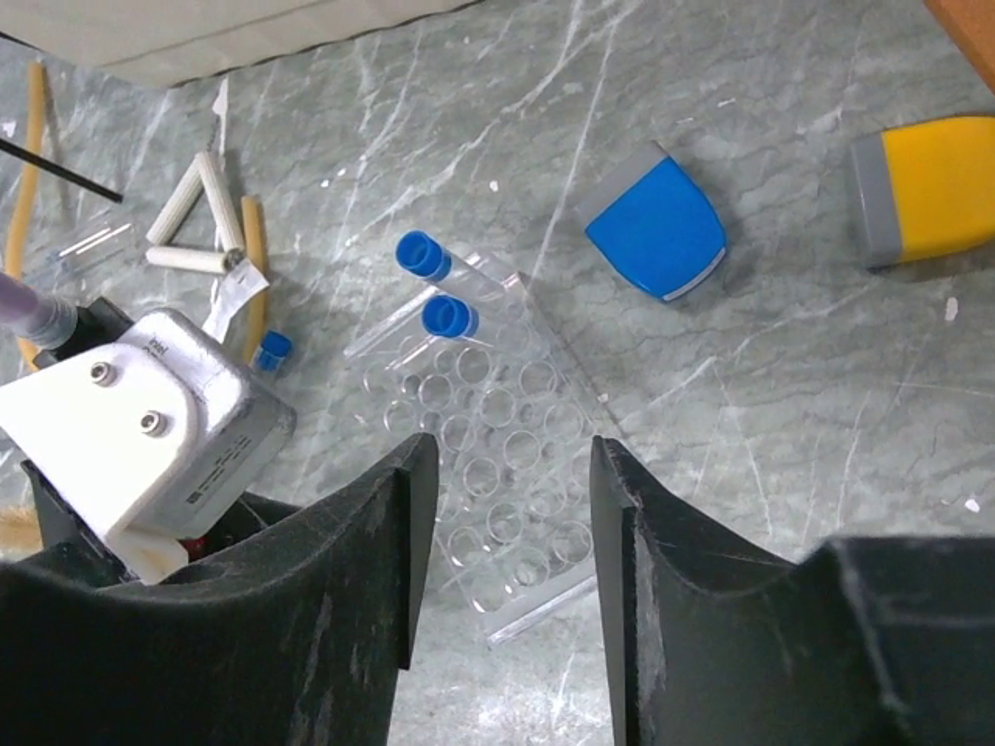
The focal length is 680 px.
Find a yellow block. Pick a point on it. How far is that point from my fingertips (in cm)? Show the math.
Where the fingertips would meet: at (513, 454), depth ≈ 14.9 cm
Yellow block: at (960, 159), depth ≈ 22.0 cm
Forward = object depth − fingertip depth = 22.0 − 14.9 = 7.1 cm
Right of the fingertips ≈ 14.4 cm
Down from the fingertips ≈ -8.8 cm
Distance = √(forward² + right² + down²) = √(7.1² + 14.4² + (-8.8)²) = 18.3 cm
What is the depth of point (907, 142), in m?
0.225
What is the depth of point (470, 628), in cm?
28.4
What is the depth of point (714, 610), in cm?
4.8
